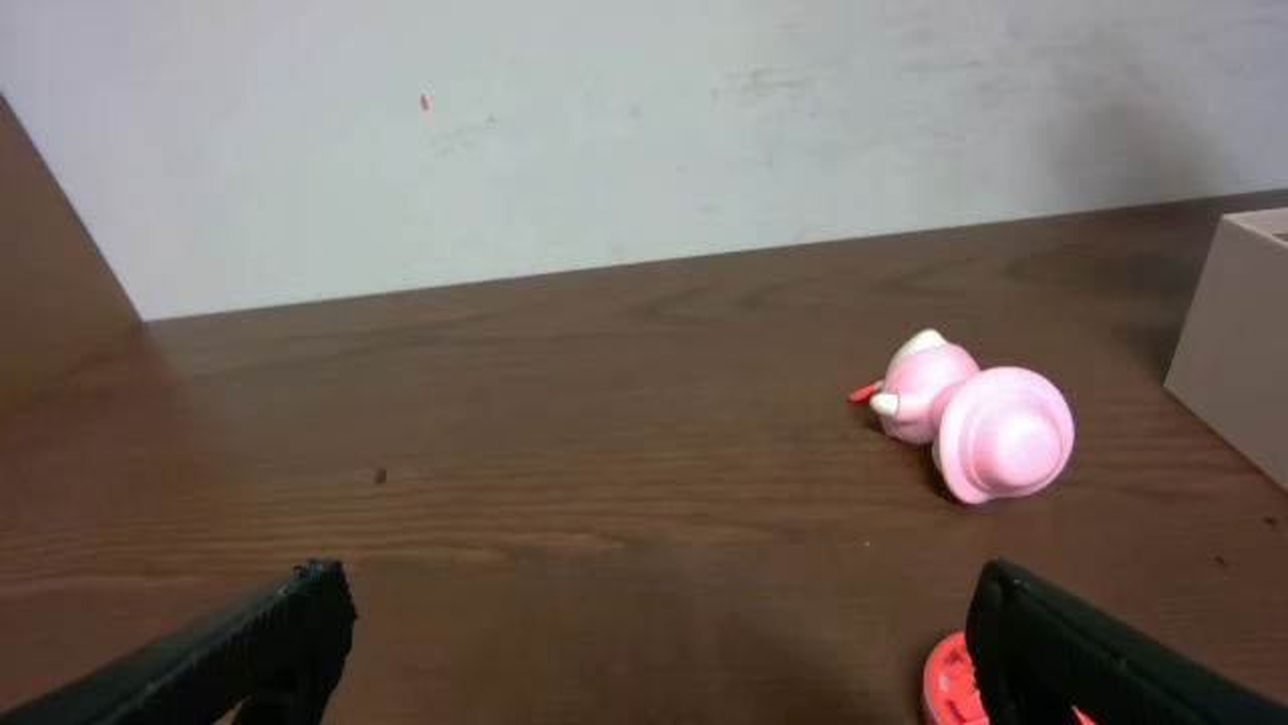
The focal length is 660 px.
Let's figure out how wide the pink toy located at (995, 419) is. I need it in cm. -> Probably around 5.5 cm.
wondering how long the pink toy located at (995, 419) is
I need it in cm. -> close to 9.6 cm
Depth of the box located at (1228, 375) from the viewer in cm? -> It's 32.1 cm away.
